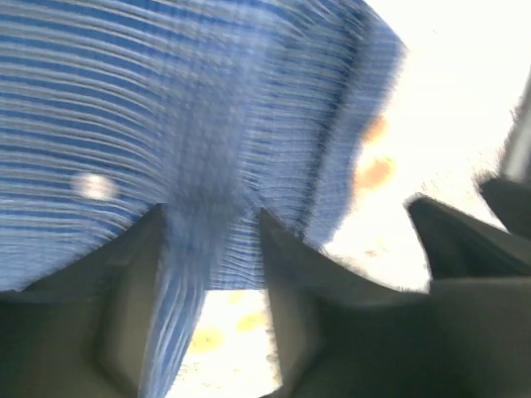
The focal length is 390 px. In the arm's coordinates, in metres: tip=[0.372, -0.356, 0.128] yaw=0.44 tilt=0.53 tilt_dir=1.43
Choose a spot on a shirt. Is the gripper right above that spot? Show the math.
Shirt: pixel (100, 73)
Going straight down, the gripper lands at: (158, 126)
Error right in the image ≈ -0.031 m
Error up in the image ≈ 0.035 m
Image right, in the arm's axes = (cos(yaw), sin(yaw)) = (cos(0.44), sin(0.44)) = (0.905, 0.426)
Image up, in the arm's axes = (-sin(yaw), cos(yaw)) = (-0.426, 0.905)
Move = error right · image right + error up · image up = -0.031 · (0.905, 0.426) + 0.035 · (-0.426, 0.905) = (-0.043, 0.018) m
New position = tip + move = (0.372, -0.356) + (-0.043, 0.018) = (0.329, -0.338) m
Length of the move = √((-0.043)² + 0.018²) = 0.047 m
Lined up (within 0.02 m)? 0.047 ≥ 0.02, so no
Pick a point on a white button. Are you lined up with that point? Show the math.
White button: pixel (92, 185)
Going straight down, the gripper lands at: (158, 126)
Error right in the image ≈ -0.044 m
Error up in the image ≈ -0.035 m
Image right, in the arm's axes = (cos(yaw), sin(yaw)) = (cos(0.44), sin(0.44)) = (0.905, 0.426)
Image up, in the arm's axes = (-sin(yaw), cos(yaw)) = (-0.426, 0.905)
Move = error right · image right + error up · image up = -0.044 · (0.905, 0.426) + (-0.035) · (-0.426, 0.905) = (-0.025, -0.050) m
New position = tip + move = (0.372, -0.356) + (-0.025, -0.050) = (0.347, -0.406) m
Length of the move = √((-0.025)² + (-0.050)²) = 0.056 m
Lined up (within 0.02 m)? 0.056 ≥ 0.02, so no
